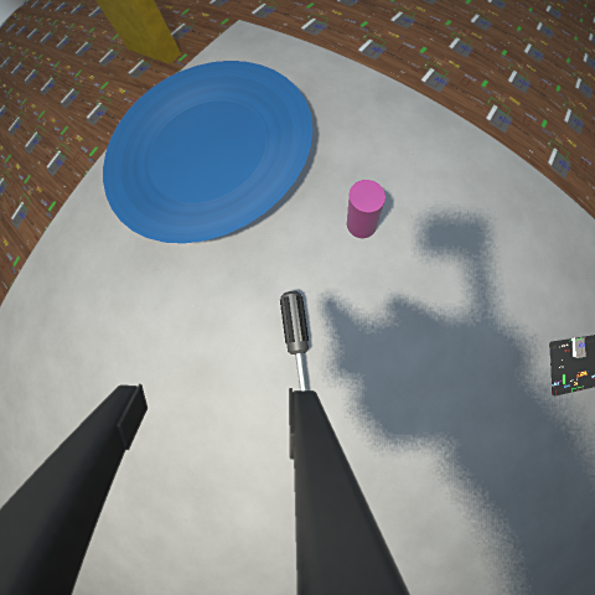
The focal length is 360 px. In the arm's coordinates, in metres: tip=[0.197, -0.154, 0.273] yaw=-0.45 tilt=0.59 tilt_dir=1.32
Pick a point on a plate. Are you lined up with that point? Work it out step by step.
Plate: pixel (207, 151)
Spot straight below the gripper: (295, 373)
Offset right in the picture: about -0.091 m
Offset up in the picture: about 0.230 m
Picture right, in the arm's axes = (cos(yaw), sin(yaw)) = (cos(-0.45), sin(-0.45)) = (0.900, -0.435)
Picture up, in the arm's axes = (-sin(yaw), cos(yaw)) = (0.435, 0.900)
Move = offset right * picture right + offset up * picture up = -0.091 * (0.900, -0.435) + 0.230 * (0.435, 0.900) = (0.018, 0.247) m
Goal = tip + move = (0.197, -0.154) + (0.018, 0.247) = (0.215, 0.093) m
Distance to move = sqrt(0.018^2 + 0.247^2) = 0.248 m
Lined up (within 0.02 m)? 0.248 >= 0.02, so no
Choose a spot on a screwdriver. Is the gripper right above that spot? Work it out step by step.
Screwdriver: pixel (295, 330)
Spot straight below the gripper: (295, 373)
Offset right in the picture: about 0.002 m
Offset up in the picture: about 0.037 m
Picture right, in the arm's axes = (cos(yaw), sin(yaw)) = (cos(-0.45), sin(-0.45)) = (0.900, -0.435)
Picture up, in the arm's axes = (-sin(yaw), cos(yaw)) = (0.435, 0.900)
Move = offset right * picture right + offset up * picture up = 0.002 * (0.900, -0.435) + 0.037 * (0.435, 0.900) = (0.018, 0.032) m
Goal = tip + move = (0.197, -0.154) + (0.018, 0.032) = (0.215, -0.122) m
Distance to move = sqrt(0.018^2 + 0.032^2) = 0.037 m
Lined up (within 0.02 m)? 0.037 >= 0.02, so no
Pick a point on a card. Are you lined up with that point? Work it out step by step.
Card: pixel (579, 363)
Spot straight below the gripper: (295, 373)
Offset right in the picture: about 0.291 m
Offset up in the picture: about -0.008 m, after correcting for the viewing angle (in raw pixels, the point is above the landing spot)
Picture right, in the arm's axes = (cos(yaw), sin(yaw)) = (cos(-0.45), sin(-0.45)) = (0.900, -0.435)
Picture up, in the arm's axes = (-sin(yaw), cos(yaw)) = (0.435, 0.900)
Move = offset right * picture right + offset up * picture up = 0.291 * (0.900, -0.435) + (-0.008) * (0.435, 0.900) = (0.258, -0.134) m
Goal = tip + move = (0.197, -0.154) + (0.258, -0.134) = (0.455, -0.288) m
Distance to move = sqrt(0.258^2 + (-0.134)^2) = 0.291 m
Lined up (within 0.02 m)? 0.291 >= 0.02, so no
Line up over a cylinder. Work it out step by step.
Cylinder: pixel (365, 207)
Spot straight below the gripper: (295, 373)
Offset right in the picture: about 0.062 m
Offset up in the picture: about 0.127 m
Picture right, in the arm's axes = (cos(yaw), sin(yaw)) = (cos(-0.45), sin(-0.45)) = (0.900, -0.435)
Picture up, in the arm's axes = (-sin(yaw), cos(yaw)) = (0.435, 0.900)
Move = offset right * picture right + offset up * picture up = 0.062 * (0.900, -0.435) + 0.127 * (0.435, 0.900) = (0.111, 0.087) m
Goal = tip + move = (0.197, -0.154) + (0.111, 0.087) = (0.308, -0.067) m
Distance to move = sqrt(0.111^2 + 0.087^2) = 0.141 m
Lined up before the move (within 0.02 m)? 0.141 >= 0.02, so no
